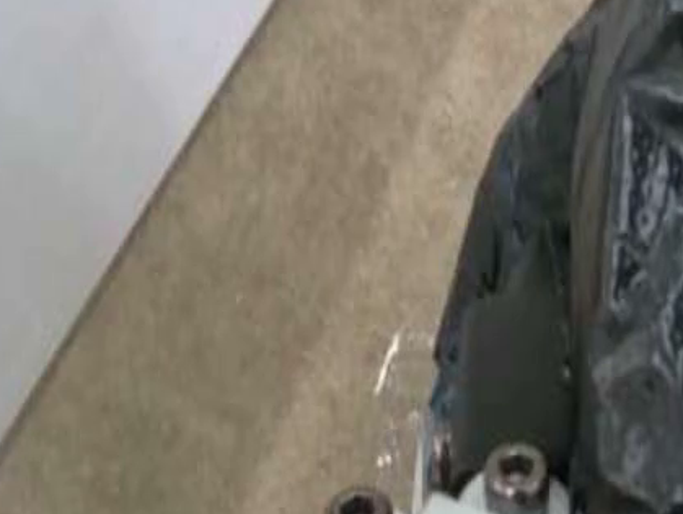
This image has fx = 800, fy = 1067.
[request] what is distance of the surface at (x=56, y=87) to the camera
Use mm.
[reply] 469
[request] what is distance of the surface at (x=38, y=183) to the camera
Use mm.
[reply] 478
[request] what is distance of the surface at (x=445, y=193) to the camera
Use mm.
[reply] 588
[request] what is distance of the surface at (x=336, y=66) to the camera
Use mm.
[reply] 641
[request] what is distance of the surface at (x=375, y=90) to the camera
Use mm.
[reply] 630
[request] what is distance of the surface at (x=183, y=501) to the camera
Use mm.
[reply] 509
